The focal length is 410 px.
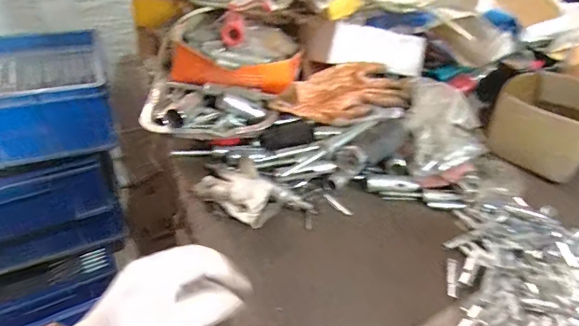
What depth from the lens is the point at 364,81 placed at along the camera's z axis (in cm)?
61.4

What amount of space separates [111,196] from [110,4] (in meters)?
0.491

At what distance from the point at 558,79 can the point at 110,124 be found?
81.7 centimetres

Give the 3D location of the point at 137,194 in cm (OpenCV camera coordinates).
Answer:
(-53.0, 11.1, 141.9)

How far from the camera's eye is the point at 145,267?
32.5 cm

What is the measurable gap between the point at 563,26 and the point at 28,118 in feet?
3.531

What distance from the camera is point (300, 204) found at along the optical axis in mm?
511

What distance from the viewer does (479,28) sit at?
62.3cm

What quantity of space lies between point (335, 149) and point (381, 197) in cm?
9.1

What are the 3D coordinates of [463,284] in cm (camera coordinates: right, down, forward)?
(18.9, 13.2, 44.2)

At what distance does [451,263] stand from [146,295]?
33.0 centimetres

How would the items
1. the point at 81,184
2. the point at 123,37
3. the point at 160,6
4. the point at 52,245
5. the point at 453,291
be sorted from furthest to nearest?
the point at 123,37 → the point at 52,245 → the point at 81,184 → the point at 160,6 → the point at 453,291

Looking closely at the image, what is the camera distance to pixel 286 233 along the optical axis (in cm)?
48.0

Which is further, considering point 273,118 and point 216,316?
point 273,118

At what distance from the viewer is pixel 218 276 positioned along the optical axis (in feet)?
1.088

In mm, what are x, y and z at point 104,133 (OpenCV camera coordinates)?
(-373, -59, 818)

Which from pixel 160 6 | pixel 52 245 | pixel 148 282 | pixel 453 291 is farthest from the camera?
pixel 52 245

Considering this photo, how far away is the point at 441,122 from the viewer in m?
0.586

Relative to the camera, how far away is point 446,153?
55.2cm

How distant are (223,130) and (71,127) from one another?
1.256 feet

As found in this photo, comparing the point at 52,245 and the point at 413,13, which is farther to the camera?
the point at 52,245

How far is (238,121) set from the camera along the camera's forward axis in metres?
0.561

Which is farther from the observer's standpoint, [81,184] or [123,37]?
[123,37]
